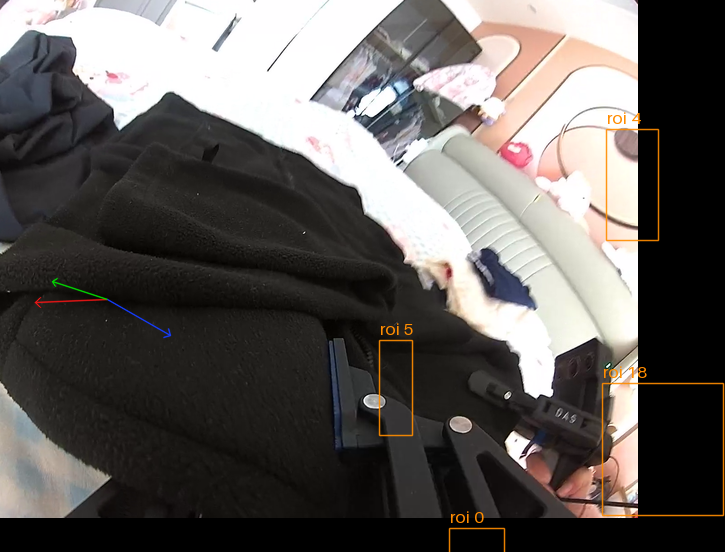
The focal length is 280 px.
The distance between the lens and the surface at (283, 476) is 2.4in.
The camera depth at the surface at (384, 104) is 81.5in.
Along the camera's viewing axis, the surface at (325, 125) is 41.0in out.
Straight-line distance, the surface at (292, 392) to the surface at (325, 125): 44.2in.
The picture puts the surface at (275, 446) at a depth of 2.6in.
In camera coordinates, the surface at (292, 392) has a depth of 3.4in.
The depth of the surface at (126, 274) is 3.4in.
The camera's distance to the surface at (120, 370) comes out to 2.5in.
